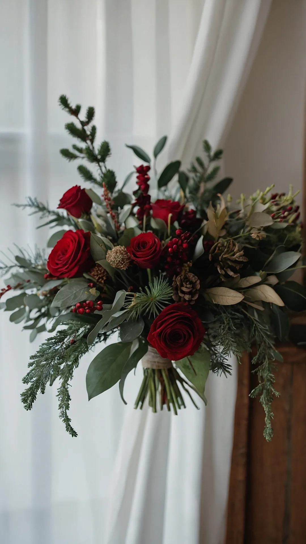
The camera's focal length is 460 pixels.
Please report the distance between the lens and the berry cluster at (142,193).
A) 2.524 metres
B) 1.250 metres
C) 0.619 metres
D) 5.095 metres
C)

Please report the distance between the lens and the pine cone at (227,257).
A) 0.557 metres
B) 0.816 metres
A)

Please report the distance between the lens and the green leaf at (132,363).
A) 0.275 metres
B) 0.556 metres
B)

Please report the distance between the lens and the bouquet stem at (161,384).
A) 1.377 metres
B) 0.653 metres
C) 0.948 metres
B)

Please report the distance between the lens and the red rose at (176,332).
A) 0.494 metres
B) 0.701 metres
A)

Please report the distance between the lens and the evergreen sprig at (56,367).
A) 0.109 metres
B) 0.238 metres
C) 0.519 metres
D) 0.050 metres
C)

